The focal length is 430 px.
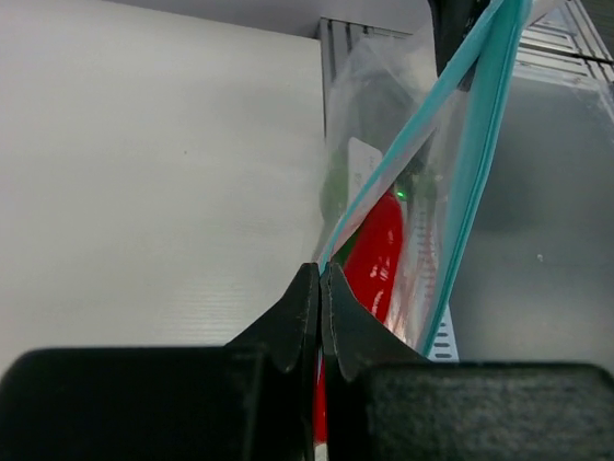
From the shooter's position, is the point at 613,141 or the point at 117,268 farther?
the point at 613,141

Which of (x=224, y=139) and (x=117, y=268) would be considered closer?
(x=117, y=268)

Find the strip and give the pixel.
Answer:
[476,99]

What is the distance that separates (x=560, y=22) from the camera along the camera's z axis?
32.82 inches

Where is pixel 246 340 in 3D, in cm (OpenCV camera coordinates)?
(-1.2, 2.2, 8.7)

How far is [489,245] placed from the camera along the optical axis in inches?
20.50

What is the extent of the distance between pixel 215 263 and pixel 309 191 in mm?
142

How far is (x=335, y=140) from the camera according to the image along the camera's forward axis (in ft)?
1.785

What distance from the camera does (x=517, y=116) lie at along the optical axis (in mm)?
657

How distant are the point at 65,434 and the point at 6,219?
18.44 inches

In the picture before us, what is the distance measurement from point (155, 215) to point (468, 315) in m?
0.354

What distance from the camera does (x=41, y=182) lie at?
1.438 ft

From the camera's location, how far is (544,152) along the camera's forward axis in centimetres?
62.9

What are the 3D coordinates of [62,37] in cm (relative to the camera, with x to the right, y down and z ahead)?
(-31.0, -24.4, 53.8)

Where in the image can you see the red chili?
[375, 250]

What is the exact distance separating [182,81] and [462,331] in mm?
452

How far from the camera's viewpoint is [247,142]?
1.706ft

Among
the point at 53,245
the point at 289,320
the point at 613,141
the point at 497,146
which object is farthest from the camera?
the point at 613,141

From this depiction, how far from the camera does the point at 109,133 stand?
0.484 metres
